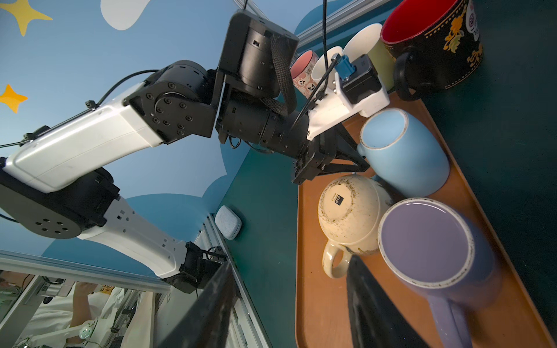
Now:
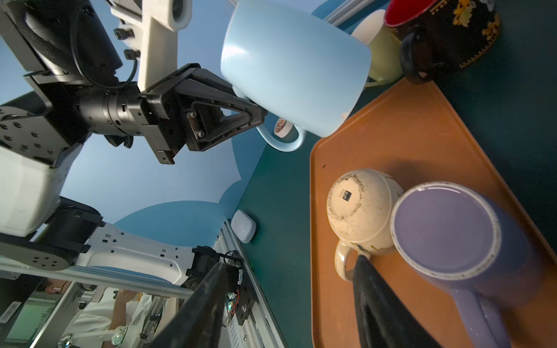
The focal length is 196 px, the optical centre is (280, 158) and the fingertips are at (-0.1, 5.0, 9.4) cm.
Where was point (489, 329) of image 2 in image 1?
[457, 331]
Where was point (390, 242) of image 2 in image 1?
[375, 246]
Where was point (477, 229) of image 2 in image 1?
[453, 244]
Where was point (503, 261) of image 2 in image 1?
[473, 273]
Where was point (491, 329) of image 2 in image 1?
[459, 331]
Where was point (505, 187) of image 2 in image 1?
[478, 207]
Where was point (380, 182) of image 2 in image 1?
[371, 190]
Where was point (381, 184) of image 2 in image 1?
[371, 192]
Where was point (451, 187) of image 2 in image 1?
[434, 204]
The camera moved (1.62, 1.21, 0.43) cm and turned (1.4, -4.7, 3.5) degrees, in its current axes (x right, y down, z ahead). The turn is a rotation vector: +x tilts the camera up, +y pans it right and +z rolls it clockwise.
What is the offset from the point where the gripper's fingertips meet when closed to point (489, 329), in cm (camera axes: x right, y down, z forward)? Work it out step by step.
In image 1: (457, 331)
Lens distortion: small
Without the rotation = (457, 331) rotated by (-1.4, 4.7, -3.5) degrees = (505, 343)
Disparity in x = 505 − 489 = 16 px
Pixels from centre = 505 − 280 = 225 px
Depth = (focal length × move right − pixels from centre × move ahead) ÷ disparity = (196 × 1.62 − 225 × 0.43) ÷ 16 = (317.52 − 96.75) ÷ 16 = 220.77 ÷ 16 = 13.8 cm
Right of the camera ≈ 14.7 cm
Down from the camera ≈ 11.3 cm
From the fingertips = (right, down, depth) − fingertips = (14.7, 11.3, 13.8) − (-0.1, 5.0, 9.4) = (14.8, 6.3, 4.4) cm
Would the fingertips close on that exact spot? no
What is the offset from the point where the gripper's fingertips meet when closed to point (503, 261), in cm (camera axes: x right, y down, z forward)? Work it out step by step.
In image 1: (473, 273)
Lens distortion: small
Without the rotation = (473, 273) rotated by (-1.4, 4.7, -3.5) degrees = (519, 277)
Disparity in x = 519 − 503 = 16 px
Pixels from centre = 519 − 280 = 239 px
Depth = (focal length × move right − pixels from centre × move ahead) ÷ disparity = (196 × 1.62 − 239 × 0.43) ÷ 16 = (317.52 − 102.77) ÷ 16 = 214.75 ÷ 16 = 13.4 cm
Right of the camera ≈ 15.2 cm
Down from the camera ≈ 6.7 cm
From the fingertips = (right, down, depth) − fingertips = (15.2, 6.7, 13.4) − (-0.1, 5.0, 9.4) = (15.3, 1.7, 4.0) cm
Would the fingertips close on that exact spot? no
